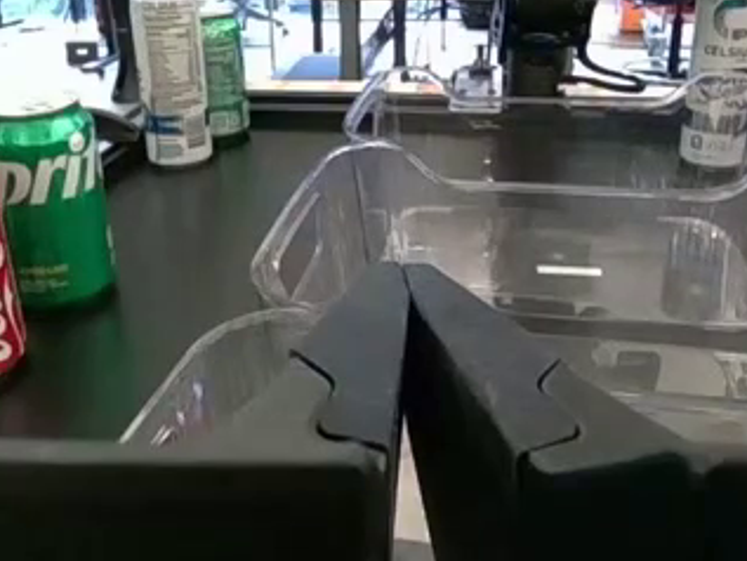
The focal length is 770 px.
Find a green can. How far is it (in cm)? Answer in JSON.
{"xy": [36, 133], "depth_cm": 41.3}
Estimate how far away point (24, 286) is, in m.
0.424
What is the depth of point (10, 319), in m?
0.380
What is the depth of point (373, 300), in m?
0.089
